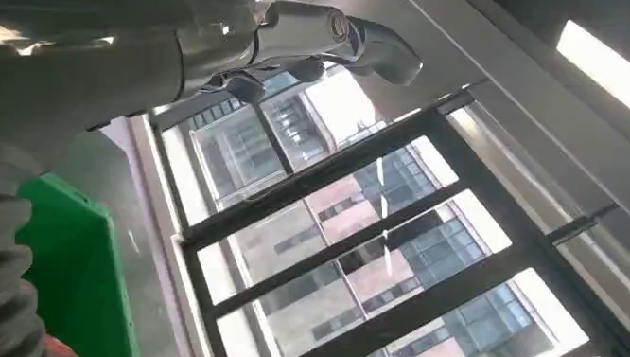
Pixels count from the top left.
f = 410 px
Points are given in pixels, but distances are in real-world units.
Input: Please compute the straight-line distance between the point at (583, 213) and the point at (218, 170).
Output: About 8.6 feet, straight-line.
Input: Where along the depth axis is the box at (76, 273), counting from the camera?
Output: I'd estimate 1.4 feet.
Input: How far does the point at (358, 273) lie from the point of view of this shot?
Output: Depth: 8.8 feet.
